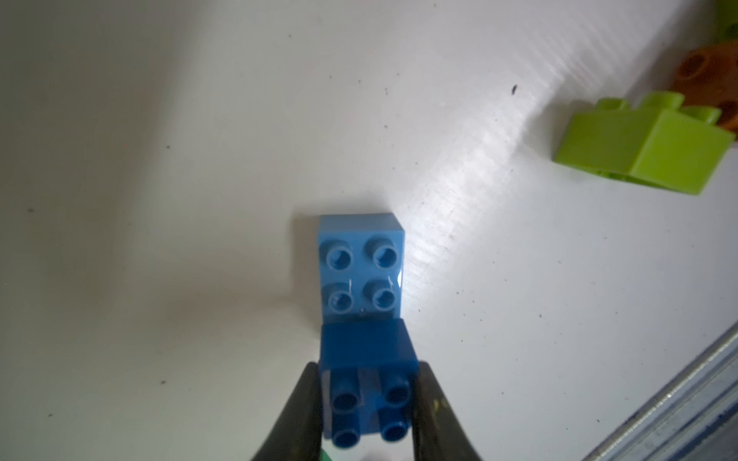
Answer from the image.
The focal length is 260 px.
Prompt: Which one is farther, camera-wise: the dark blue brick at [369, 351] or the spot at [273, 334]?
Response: spot at [273, 334]

